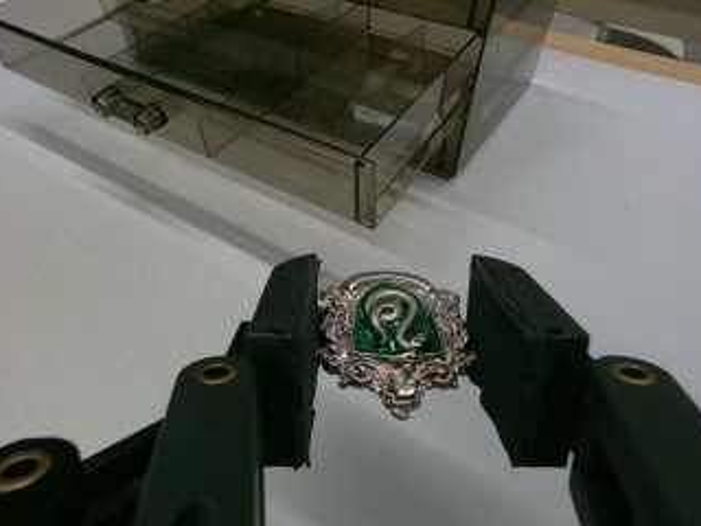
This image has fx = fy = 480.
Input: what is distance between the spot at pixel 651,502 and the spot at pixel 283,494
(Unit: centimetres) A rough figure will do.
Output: 11
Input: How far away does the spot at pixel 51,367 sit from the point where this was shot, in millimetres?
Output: 160
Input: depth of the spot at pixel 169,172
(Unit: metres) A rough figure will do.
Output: 0.24
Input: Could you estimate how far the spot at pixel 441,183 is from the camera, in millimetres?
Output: 236
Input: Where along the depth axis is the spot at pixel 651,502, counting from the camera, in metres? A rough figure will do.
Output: 0.05
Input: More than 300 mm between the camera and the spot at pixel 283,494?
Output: Nope.
